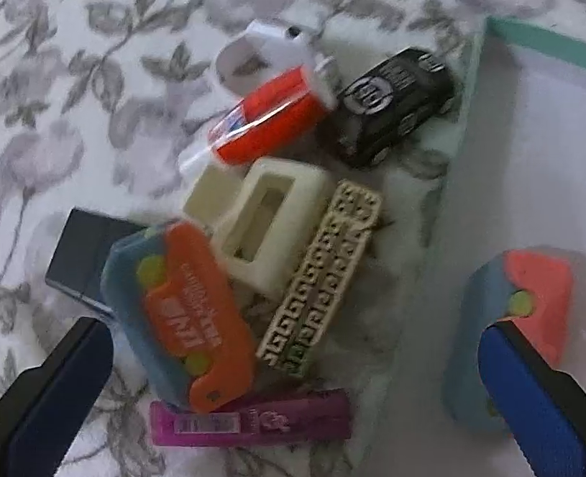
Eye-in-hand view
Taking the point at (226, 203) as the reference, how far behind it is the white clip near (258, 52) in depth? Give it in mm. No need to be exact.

37

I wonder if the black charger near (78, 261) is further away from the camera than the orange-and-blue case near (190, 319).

Yep

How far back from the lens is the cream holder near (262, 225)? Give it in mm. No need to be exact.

173

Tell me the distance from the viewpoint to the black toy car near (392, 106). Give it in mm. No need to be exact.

176

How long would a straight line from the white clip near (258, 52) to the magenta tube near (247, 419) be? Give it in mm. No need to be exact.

174

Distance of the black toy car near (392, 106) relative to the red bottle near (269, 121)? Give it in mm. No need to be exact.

52

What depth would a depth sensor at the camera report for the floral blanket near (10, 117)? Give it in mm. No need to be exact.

240

